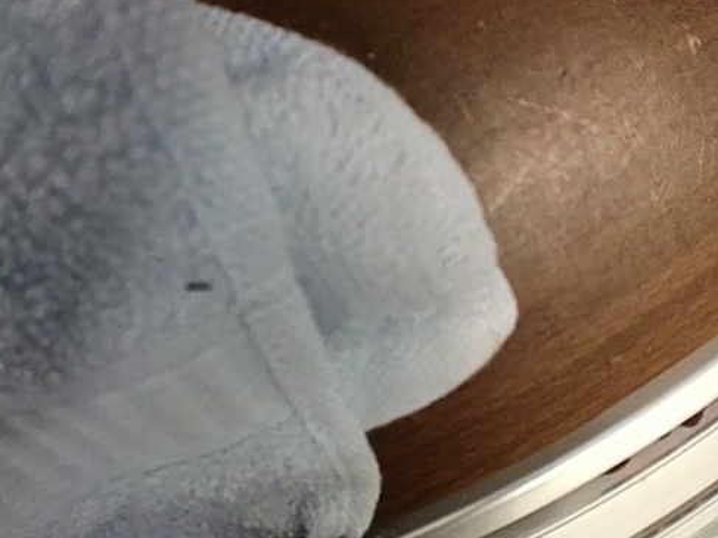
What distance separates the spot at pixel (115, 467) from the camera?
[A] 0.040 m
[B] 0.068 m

[B]

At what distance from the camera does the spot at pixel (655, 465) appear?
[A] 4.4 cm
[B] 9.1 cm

[B]

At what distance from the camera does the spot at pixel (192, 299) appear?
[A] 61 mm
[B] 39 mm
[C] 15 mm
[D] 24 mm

[A]

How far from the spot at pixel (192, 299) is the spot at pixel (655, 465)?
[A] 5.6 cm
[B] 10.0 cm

[B]

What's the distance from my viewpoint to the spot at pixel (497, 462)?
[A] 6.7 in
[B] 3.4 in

[B]

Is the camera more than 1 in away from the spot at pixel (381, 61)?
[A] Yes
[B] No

[A]

